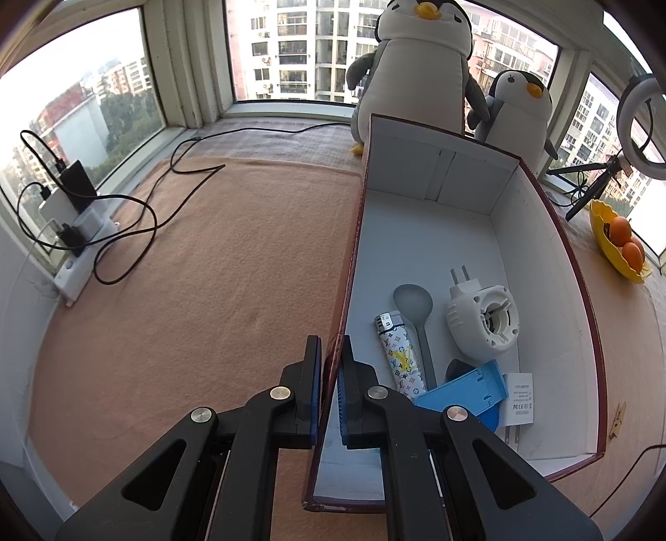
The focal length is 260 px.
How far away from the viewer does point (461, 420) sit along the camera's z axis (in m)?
0.061

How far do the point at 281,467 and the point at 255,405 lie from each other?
0.412 ft

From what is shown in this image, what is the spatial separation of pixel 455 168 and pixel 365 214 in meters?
0.125

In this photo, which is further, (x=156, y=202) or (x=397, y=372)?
(x=156, y=202)

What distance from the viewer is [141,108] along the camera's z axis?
1.020 feet

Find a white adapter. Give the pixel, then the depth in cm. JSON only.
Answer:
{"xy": [518, 400], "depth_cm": 15.0}

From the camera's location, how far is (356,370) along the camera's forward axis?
0.092 meters

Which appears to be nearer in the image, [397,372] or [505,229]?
[397,372]

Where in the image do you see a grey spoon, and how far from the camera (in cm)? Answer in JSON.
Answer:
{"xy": [416, 312], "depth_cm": 21.5}

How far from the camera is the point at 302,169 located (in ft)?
1.088

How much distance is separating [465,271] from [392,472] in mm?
243

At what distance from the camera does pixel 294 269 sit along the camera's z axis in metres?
0.240

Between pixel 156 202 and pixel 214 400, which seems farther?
pixel 156 202

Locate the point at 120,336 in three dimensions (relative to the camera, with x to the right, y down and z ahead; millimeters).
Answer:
(-209, 60, 190)

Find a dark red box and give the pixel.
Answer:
[554,233]

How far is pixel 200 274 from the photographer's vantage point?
23.4 cm

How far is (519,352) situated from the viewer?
7.67 inches

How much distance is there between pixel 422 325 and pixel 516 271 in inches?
5.25

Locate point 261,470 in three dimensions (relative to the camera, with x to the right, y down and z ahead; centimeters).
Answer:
(-1.6, 4.7, 4.8)

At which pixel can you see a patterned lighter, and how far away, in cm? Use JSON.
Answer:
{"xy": [400, 358], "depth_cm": 18.6}

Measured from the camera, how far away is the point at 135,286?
222 mm
